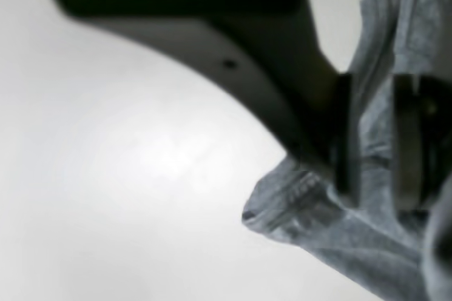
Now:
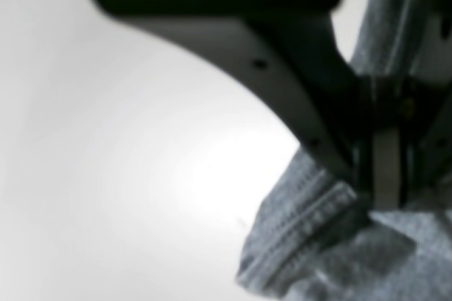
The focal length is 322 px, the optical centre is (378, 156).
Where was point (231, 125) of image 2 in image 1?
[161, 220]
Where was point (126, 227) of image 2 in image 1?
[81, 276]
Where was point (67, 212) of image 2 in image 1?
[32, 259]
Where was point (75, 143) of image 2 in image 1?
[37, 211]
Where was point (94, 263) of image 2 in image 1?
[57, 296]
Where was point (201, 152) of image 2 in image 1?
[138, 234]
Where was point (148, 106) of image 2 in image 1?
[98, 197]
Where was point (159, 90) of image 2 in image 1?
[106, 187]
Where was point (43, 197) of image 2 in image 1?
[12, 244]
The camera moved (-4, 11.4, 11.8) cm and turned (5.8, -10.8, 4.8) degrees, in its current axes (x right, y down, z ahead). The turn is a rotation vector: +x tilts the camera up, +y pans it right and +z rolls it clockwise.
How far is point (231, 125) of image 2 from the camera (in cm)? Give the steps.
Same point in image 1: (161, 220)
Lens distortion: small
Corrected for the turn = (161, 220) rotated by (-5.8, 10.8, -4.8) degrees = (242, 261)
Disparity in y = 261 - 125 = 136 px
Pixels from centre = 261 - 156 = 105 px
Depth = (focal length · move down - pixels from centre · move ahead) / disparity = (322 · 11.4 - 105 · 11.8) / 136 = (3670.8 - 1239) / 136 = 2431.8 / 136 = 17.9 cm
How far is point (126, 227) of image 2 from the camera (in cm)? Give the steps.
Same point in image 1: (81, 276)
Lens distortion: too large to triangulate
Depth ≈ 20.3 cm
